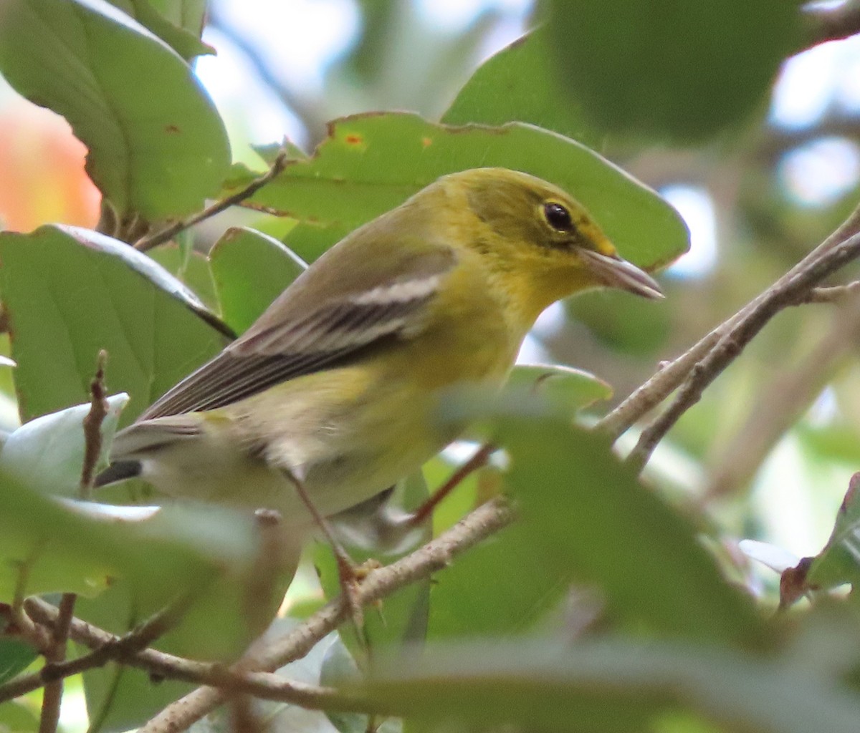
Camera-to-point at <503, 563> range? Approximately 0.273 meters
The point at <643, 76> vs the yellow bird: is the first one farther from the camera? No
What depth would a depth sensor at the camera report for the leaf with ragged edge near <438, 150>? Approximately 0.309 meters
What's the distance from my viewpoint to the point at <768, 492>? Approximately 0.416 meters
Find the real distance, not the image one, between the yellow bird near <371, 348> and the leaf with ragged edge near <438, 150>. Approximately 0.044 meters
